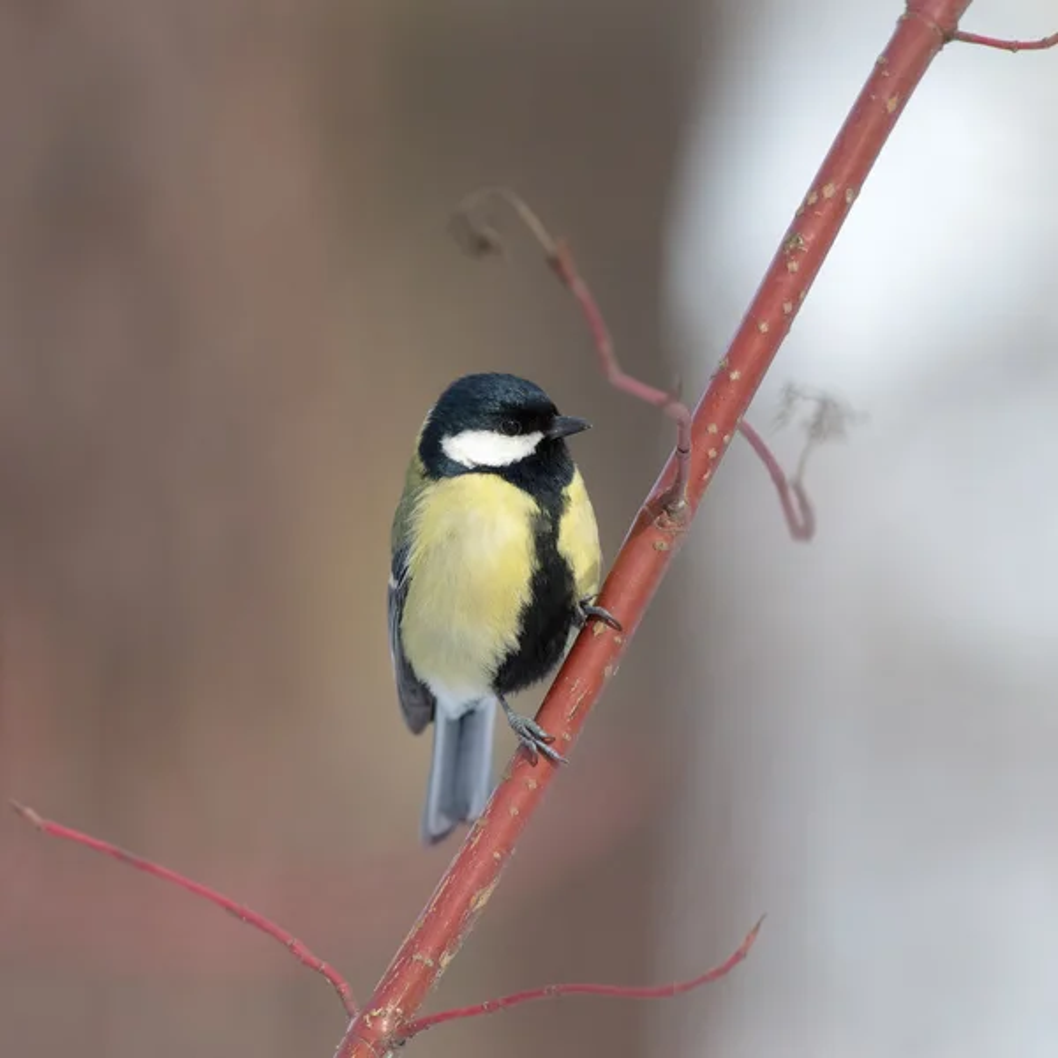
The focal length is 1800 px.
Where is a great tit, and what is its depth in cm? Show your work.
Location: (485, 579)
Edges: (439, 840), (510, 378)
Size in pixels = √((510 - 439)² + (840 - 378)²) = 467 px
Real size ≈ 12.7 cm
Distance = focal length × real size / size in pixels = 1800 × 12.7 / 467 = 49.0 cm
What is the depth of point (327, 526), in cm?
63.8
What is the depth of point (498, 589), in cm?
48.0
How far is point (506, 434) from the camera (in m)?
0.487
